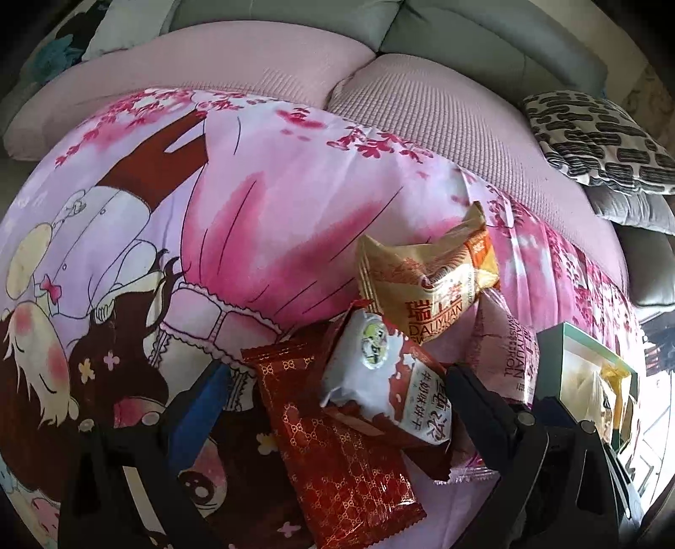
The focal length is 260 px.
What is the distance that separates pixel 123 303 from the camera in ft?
0.335

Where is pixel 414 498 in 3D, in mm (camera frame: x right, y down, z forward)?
(41, 108, 99)

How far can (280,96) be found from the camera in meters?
0.248

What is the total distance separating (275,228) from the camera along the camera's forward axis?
0.141 m

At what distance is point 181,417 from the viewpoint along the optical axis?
2.57 inches

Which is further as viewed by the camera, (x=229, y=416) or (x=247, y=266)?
(x=247, y=266)

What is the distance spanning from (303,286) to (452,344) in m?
0.093

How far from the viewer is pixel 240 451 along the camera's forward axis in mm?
97

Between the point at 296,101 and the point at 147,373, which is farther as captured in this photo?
the point at 296,101

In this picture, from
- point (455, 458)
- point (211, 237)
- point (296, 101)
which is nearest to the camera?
point (455, 458)

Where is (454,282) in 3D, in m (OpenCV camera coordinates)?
(0.057, -0.004, 0.116)

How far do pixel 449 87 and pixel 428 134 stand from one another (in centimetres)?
24.0

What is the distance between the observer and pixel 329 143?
18.4 cm

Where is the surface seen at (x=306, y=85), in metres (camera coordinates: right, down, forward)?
(-0.042, -0.283, 0.273)

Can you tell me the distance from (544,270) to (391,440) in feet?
0.716

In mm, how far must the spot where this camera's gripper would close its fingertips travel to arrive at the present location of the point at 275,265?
58

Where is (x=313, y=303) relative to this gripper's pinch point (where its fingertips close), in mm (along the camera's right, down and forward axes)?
(-11, -28, 2)

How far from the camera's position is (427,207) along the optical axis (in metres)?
0.179

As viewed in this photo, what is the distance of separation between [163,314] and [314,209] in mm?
106

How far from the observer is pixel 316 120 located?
19.8 centimetres

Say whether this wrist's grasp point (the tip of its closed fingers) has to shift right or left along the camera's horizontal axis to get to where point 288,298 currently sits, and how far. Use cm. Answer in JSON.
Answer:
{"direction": "left", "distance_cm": 2.4}

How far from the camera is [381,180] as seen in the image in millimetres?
179

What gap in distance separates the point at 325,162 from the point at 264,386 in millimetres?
153

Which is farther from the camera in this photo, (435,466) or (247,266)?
(247,266)

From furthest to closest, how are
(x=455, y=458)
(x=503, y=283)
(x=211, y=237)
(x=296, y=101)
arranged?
(x=296, y=101) > (x=503, y=283) > (x=211, y=237) > (x=455, y=458)

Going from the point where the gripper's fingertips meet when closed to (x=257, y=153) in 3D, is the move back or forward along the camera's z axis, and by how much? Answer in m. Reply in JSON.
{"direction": "forward", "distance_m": 0.029}

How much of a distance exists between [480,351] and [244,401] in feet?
0.393
